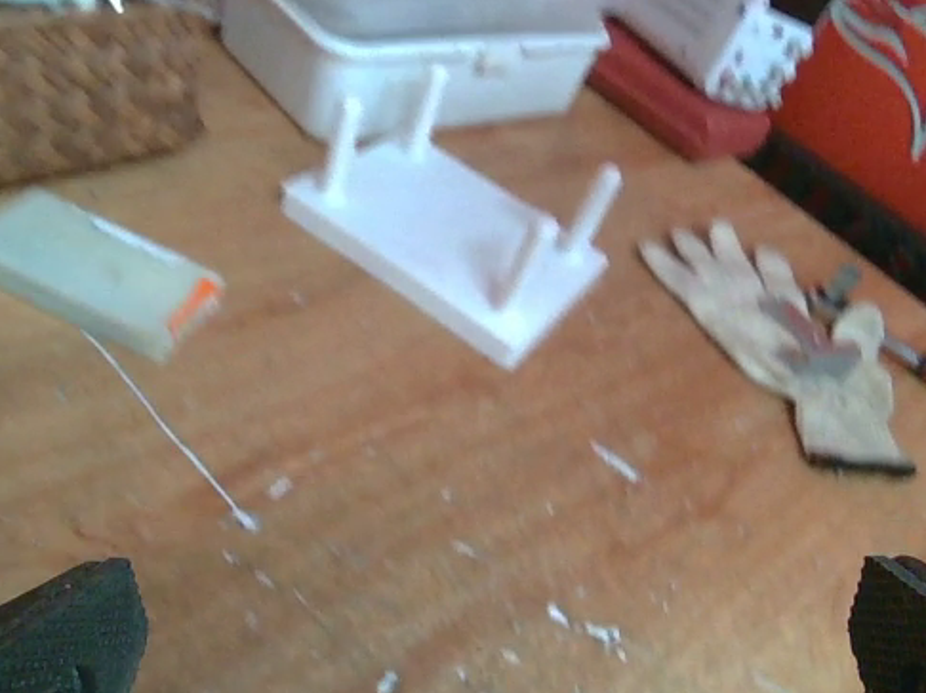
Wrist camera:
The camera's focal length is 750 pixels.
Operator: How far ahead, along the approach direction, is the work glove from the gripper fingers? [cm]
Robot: 38.0
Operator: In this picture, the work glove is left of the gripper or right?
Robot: right
